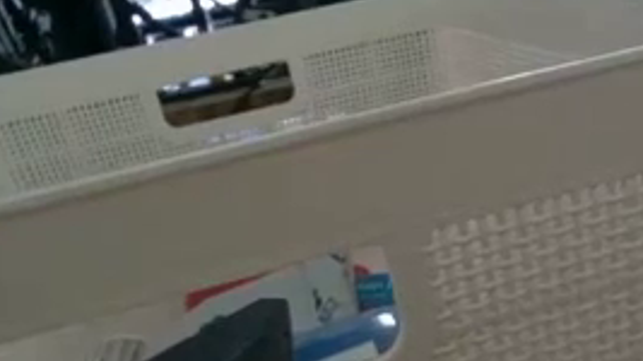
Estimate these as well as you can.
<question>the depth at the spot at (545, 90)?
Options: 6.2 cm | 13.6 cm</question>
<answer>13.6 cm</answer>
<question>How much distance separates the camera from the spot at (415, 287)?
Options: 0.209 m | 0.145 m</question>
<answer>0.145 m</answer>
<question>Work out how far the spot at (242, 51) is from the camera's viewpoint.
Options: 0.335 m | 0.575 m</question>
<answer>0.335 m</answer>
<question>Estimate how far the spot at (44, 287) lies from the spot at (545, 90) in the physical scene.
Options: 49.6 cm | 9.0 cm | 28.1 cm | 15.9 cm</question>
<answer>9.0 cm</answer>
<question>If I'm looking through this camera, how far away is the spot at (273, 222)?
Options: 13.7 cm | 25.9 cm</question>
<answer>13.7 cm</answer>
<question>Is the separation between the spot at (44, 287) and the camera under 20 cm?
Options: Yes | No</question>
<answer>Yes</answer>
